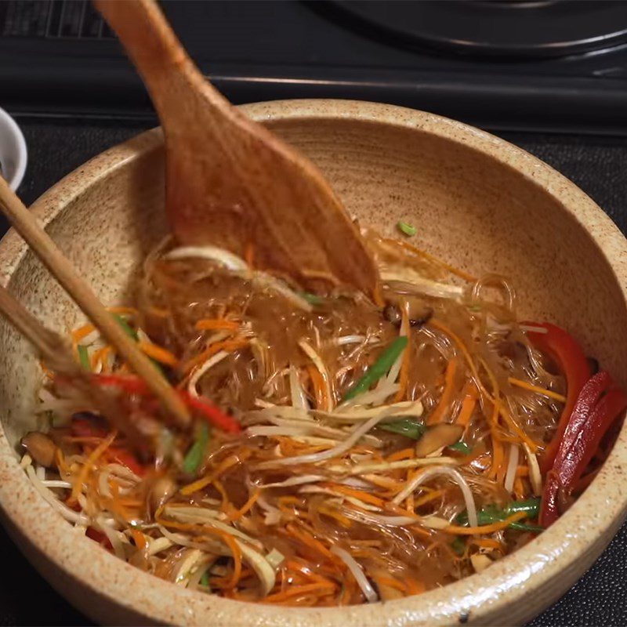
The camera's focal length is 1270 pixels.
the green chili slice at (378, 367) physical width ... 0.3 in
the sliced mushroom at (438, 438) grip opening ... 0.4 in
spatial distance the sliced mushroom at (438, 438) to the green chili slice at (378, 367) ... 1.7 in
